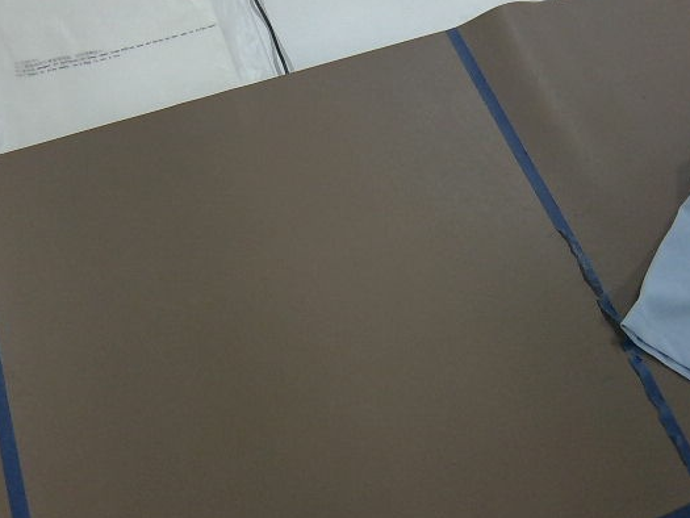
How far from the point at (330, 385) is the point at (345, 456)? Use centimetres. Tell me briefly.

About 4.6 cm apart.

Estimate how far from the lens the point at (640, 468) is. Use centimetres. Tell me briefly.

Estimated at 38.9 cm.

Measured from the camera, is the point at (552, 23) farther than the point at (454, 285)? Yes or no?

Yes

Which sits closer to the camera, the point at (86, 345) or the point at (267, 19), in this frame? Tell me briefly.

Should be the point at (86, 345).

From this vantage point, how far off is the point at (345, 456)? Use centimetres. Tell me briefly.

38.1 cm or so.

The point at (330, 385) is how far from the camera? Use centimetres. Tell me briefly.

Maybe 39.9 cm.

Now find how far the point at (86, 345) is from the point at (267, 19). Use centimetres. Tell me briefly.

Roughly 40.9 cm.

